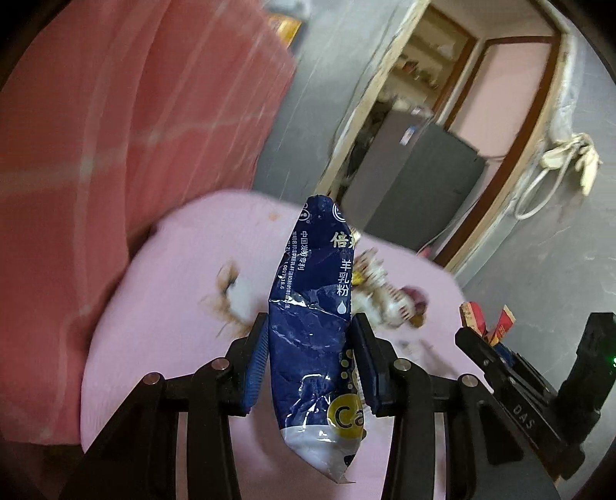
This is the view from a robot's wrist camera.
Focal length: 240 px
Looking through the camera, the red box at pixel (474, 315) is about 17.1 cm away.
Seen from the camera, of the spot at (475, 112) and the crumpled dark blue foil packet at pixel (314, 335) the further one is the spot at (475, 112).
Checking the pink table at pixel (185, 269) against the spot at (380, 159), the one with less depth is the pink table at pixel (185, 269).
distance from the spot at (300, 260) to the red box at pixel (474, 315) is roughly 16.6 cm
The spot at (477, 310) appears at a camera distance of 17.5 cm.
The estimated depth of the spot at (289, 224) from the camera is 30.7 cm.
